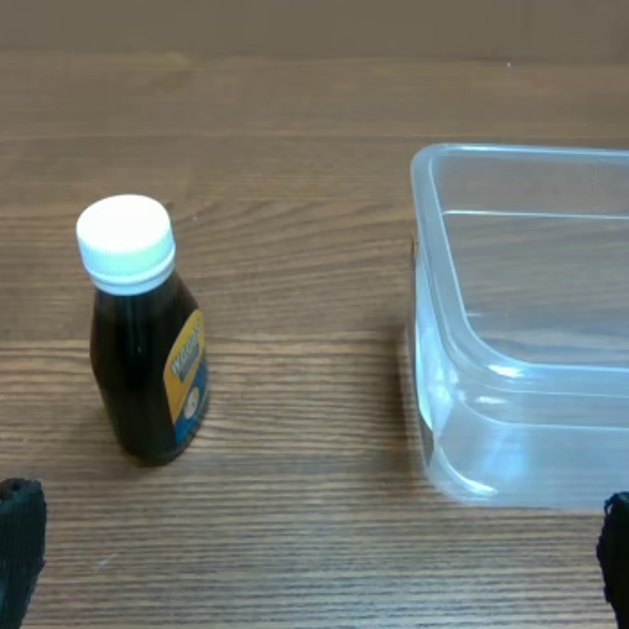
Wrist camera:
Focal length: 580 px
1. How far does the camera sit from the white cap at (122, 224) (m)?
Roughly 0.185 m.
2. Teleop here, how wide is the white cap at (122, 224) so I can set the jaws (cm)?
My estimate is 2.8 cm.
